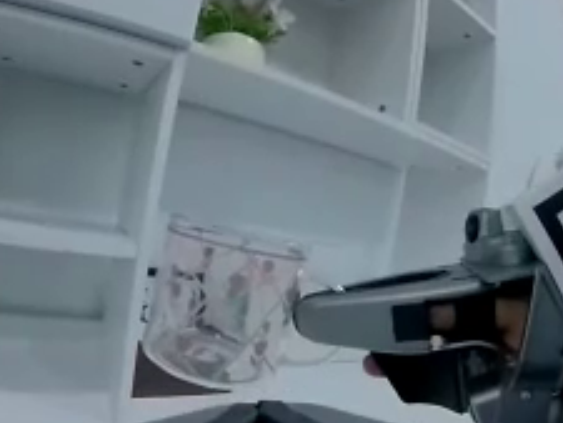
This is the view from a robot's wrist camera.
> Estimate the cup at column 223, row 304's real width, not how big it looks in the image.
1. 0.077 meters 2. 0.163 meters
1.
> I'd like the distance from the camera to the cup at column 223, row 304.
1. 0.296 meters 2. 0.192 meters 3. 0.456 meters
2.
